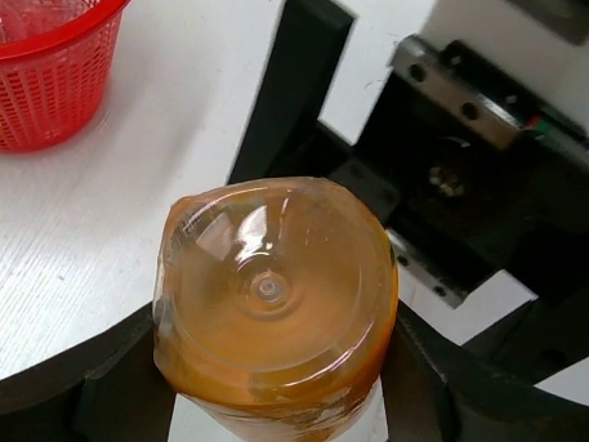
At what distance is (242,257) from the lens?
0.126 metres

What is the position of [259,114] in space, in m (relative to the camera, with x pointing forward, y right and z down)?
(0.175, -0.012, -0.036)

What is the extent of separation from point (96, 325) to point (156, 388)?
39.2cm

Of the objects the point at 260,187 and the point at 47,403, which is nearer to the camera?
the point at 47,403

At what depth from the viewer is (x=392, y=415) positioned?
4.73 inches

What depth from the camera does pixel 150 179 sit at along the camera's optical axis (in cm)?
53.3

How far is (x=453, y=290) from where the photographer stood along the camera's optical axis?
0.207 m

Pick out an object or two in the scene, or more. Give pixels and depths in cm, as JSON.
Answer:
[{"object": "bin", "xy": [23, 77], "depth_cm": 34.8}]

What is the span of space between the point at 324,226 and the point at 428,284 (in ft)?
0.341

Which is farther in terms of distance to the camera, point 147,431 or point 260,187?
point 260,187

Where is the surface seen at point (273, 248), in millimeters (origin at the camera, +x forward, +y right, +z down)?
(127, -5, 7)

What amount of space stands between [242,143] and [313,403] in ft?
0.336

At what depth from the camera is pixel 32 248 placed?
0.478 metres

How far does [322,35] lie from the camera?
15.1 cm

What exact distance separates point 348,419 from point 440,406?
0.071m

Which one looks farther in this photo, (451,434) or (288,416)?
(288,416)

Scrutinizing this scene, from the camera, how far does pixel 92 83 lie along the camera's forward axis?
0.435 m

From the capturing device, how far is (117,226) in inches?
20.03
